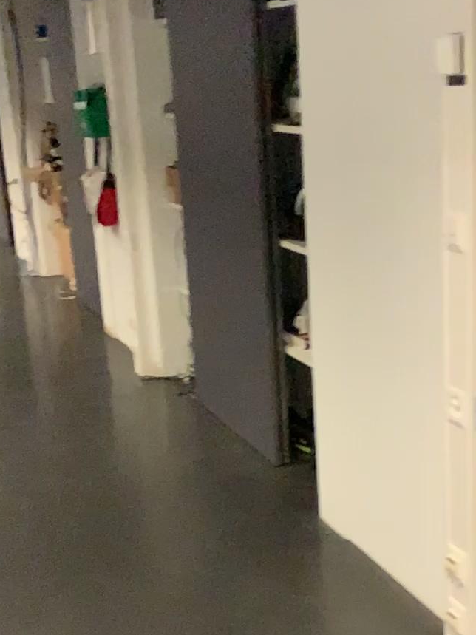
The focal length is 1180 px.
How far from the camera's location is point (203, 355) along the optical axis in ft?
16.4

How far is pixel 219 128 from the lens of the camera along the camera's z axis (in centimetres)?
458

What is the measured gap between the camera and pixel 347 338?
347 cm

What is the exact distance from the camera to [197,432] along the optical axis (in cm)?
484

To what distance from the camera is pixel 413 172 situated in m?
3.12

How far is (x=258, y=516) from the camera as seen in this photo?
156 inches

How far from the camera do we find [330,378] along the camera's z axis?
11.7ft

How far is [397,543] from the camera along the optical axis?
134 inches
